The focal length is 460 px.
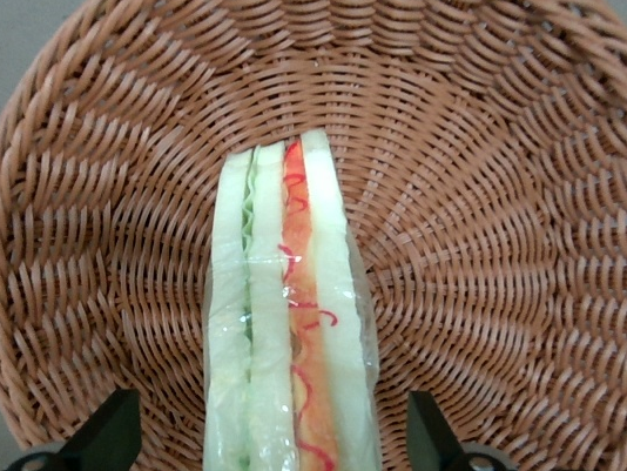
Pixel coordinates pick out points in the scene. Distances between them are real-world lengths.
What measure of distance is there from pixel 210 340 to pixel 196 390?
0.105 metres

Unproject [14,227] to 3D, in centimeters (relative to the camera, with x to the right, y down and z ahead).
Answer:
(-12.0, -0.3, 18.1)

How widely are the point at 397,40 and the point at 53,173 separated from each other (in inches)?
6.14

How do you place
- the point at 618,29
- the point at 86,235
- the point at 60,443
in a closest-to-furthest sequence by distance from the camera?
the point at 618,29
the point at 60,443
the point at 86,235

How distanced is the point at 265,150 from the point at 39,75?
0.288 ft

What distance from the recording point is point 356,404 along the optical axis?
0.127 meters

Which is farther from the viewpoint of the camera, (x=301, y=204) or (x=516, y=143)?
(x=516, y=143)

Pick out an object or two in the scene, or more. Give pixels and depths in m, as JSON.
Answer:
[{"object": "basket", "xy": [496, 175], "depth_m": 0.213}, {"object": "sandwich", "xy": [290, 352], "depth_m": 0.130}]

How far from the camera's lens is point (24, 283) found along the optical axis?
18.8cm

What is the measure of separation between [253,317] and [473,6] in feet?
0.473

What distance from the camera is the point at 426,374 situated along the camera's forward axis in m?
0.225

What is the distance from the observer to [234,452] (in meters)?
0.120

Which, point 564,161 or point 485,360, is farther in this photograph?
point 485,360

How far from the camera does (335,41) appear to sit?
0.677 feet

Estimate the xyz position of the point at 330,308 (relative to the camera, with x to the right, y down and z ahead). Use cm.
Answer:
(0.5, 2.2, 13.7)

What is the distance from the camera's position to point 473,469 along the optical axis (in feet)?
0.329

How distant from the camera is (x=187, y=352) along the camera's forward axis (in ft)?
0.735

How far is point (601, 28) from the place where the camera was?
0.165 meters
